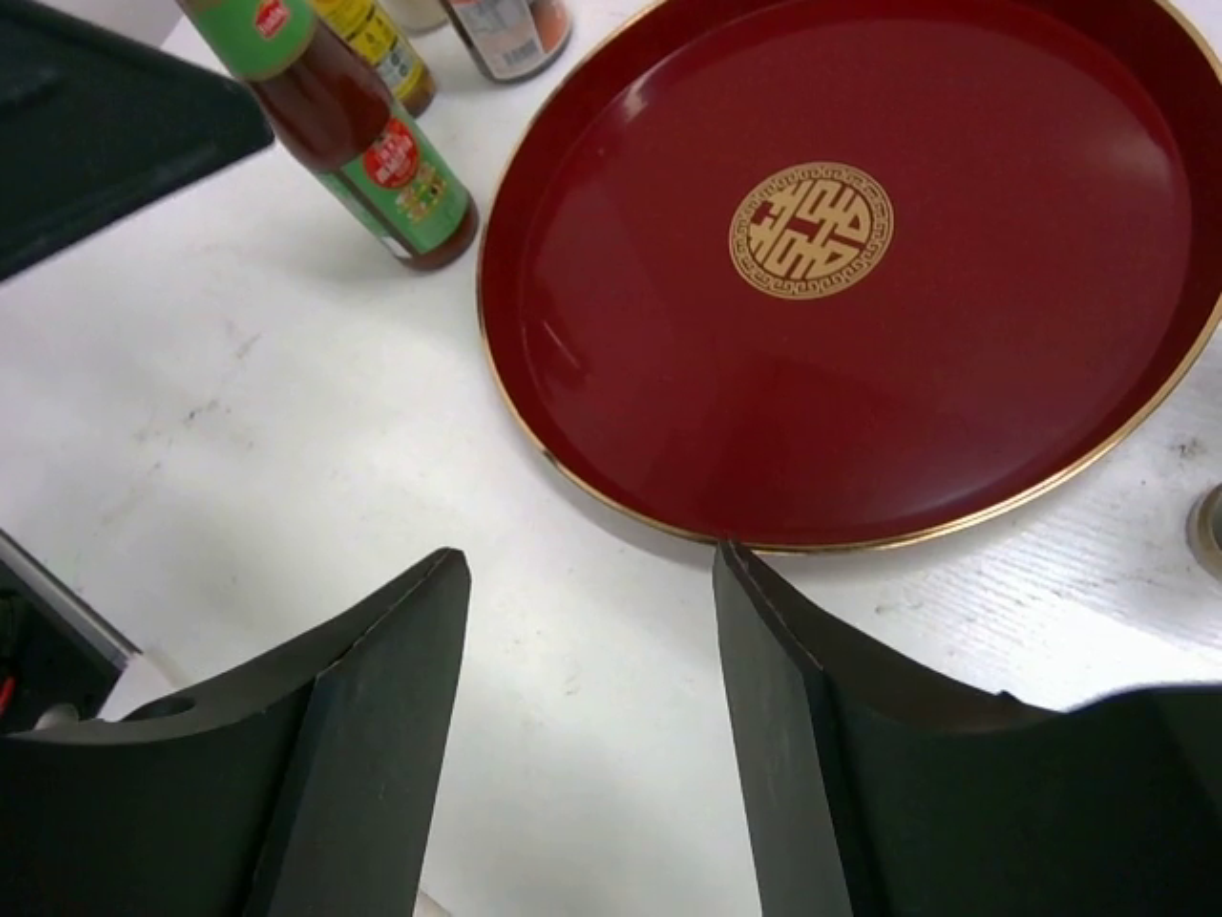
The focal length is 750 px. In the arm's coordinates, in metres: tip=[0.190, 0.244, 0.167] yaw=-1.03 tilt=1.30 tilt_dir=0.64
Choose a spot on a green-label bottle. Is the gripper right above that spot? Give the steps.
Green-label bottle: at (354, 134)
Where the gripper would land: (740, 668)
Gap right in the picture ≈ -0.129 m
Gap up in the picture ≈ 0.217 m
Picture right, in the arm's axes = (cos(yaw), sin(yaw)) = (cos(-1.03), sin(-1.03)) = (0.515, -0.857)
Picture up, in the arm's axes = (-sin(yaw), cos(yaw)) = (0.857, 0.515)
Move = gap right × picture right + gap up × picture up = -0.129 × (0.515, -0.857) + 0.217 × (0.857, 0.515) = (0.120, 0.222) m
Target = tip + move = (0.190, 0.244) + (0.120, 0.222) = (0.310, 0.466) m
Distance to move = √(0.120² + 0.222²) = 0.252 m
Lined up (within 0.02 m)? 0.252 ≥ 0.02, so no
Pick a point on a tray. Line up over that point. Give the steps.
Tray: at (993, 344)
Where the gripper would land: (740, 668)
Gap right in the picture ≈ 0.108 m
Gap up in the picture ≈ 0.112 m
Picture right, in the arm's axes = (cos(yaw), sin(yaw)) = (cos(-1.03), sin(-1.03)) = (0.515, -0.857)
Picture up, in the arm's axes = (-sin(yaw), cos(yaw)) = (0.857, 0.515)
Move = gap right × picture right + gap up × picture up = 0.108 × (0.515, -0.857) + 0.112 × (0.857, 0.515) = (0.152, -0.035) m
Target = tip + move = (0.190, 0.244) + (0.152, -0.035) = (0.342, 0.209) m
Distance to move = √(0.152² + (-0.035)²) = 0.156 m
Lined up to begin with (within 0.02 m)? 0.156 ≥ 0.02, so no
